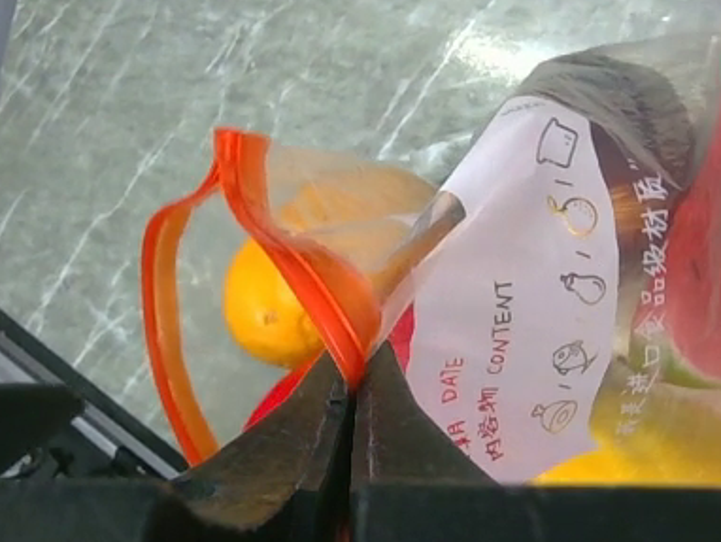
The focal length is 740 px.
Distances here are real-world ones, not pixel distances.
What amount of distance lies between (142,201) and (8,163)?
0.156 meters

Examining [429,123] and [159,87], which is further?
[159,87]

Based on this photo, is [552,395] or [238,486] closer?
[238,486]

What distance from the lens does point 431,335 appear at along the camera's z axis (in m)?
0.151

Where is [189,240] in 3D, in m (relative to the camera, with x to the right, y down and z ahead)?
(-0.116, -0.021, 0.509)

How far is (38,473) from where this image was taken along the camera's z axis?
547mm

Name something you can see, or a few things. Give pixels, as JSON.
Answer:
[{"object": "dark purple fruit", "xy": [616, 116]}]

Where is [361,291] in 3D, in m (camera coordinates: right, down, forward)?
(0.000, 0.004, 0.133)

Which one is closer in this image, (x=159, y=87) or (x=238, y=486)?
(x=238, y=486)

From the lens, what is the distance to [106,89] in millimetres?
543

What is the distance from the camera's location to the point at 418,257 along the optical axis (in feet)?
0.486

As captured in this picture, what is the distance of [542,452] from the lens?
0.572 feet

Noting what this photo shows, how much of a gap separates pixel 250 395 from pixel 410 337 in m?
0.358

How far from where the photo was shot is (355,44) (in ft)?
1.425

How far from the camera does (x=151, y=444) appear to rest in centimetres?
53.5

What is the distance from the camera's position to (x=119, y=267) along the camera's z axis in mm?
546

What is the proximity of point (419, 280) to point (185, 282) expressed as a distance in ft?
1.271

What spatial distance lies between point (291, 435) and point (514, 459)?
0.298ft
